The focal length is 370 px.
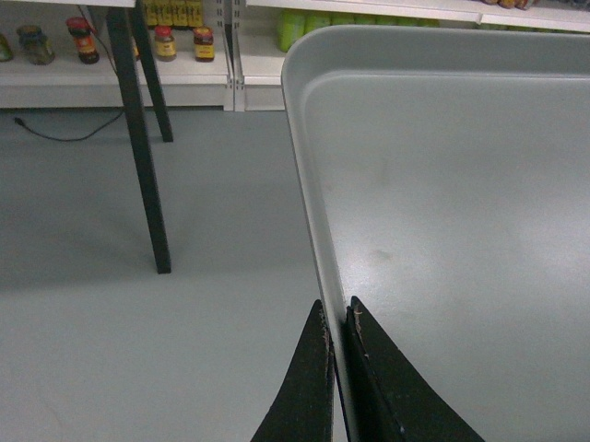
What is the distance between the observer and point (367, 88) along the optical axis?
0.15m

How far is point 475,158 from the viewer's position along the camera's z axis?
0.14 meters

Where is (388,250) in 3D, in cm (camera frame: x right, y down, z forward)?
(2.7, 0.7, 11.5)

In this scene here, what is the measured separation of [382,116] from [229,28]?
68.48 inches

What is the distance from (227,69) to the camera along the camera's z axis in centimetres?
140.7

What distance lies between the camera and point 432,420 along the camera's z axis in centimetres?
6.1

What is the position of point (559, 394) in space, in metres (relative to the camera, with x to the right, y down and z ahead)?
(0.071, 0.046, 0.101)

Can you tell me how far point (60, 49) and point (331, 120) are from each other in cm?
163.5

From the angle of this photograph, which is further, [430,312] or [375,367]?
[430,312]

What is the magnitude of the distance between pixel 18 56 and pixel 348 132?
1646 millimetres

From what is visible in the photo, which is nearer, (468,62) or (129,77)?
(468,62)

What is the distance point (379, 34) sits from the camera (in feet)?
0.46

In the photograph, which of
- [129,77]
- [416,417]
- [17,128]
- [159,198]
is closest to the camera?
[416,417]

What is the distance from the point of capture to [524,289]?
0.377 feet

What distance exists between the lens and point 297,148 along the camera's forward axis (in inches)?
4.56

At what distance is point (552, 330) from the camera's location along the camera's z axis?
11.0 cm

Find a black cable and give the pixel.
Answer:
(66,140)

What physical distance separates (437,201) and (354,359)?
0.226 feet
